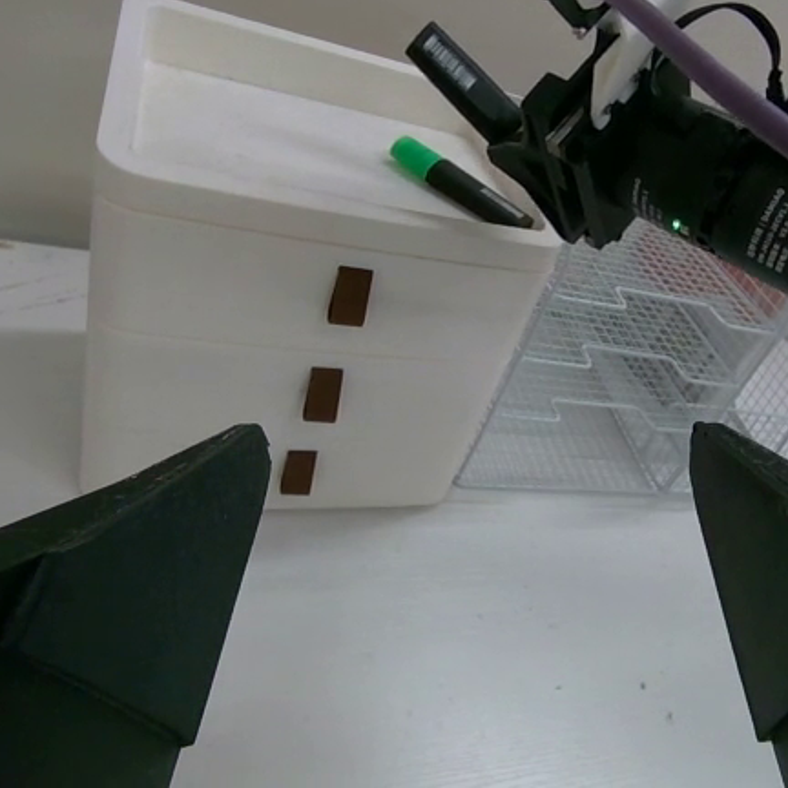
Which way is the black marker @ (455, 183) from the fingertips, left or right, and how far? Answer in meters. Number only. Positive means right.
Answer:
-0.023
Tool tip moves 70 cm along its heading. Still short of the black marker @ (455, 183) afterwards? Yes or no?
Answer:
no
